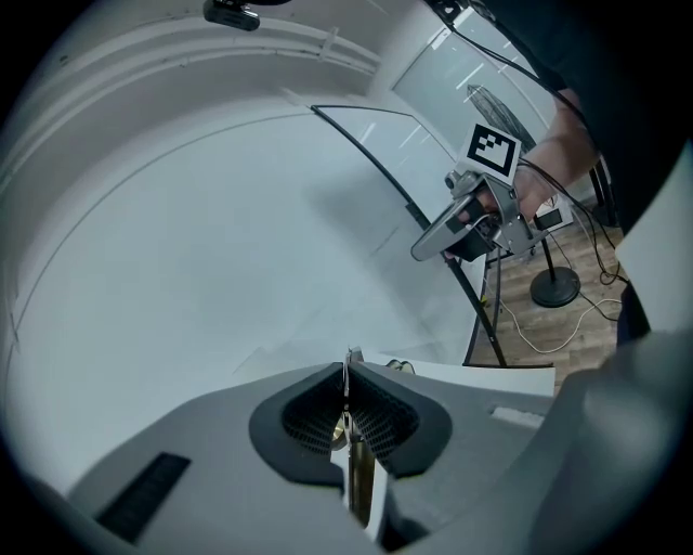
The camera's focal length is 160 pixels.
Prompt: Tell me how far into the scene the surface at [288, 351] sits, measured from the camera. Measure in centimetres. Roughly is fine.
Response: Measured from the camera, the surface at [288, 351] is 54 cm away.

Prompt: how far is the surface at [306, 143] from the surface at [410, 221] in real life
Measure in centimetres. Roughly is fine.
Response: The segment joining the surface at [410, 221] and the surface at [306, 143] has a length of 86 cm.

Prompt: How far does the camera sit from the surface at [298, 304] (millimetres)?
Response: Seen from the camera, the surface at [298, 304] lies at a depth of 598 mm.

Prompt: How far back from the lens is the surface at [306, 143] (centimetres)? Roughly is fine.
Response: The estimated depth of the surface at [306, 143] from the camera is 86 cm.

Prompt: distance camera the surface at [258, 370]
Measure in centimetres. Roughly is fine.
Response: In this image, the depth of the surface at [258, 370] is roughly 47 cm.

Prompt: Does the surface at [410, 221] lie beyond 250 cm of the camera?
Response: No.

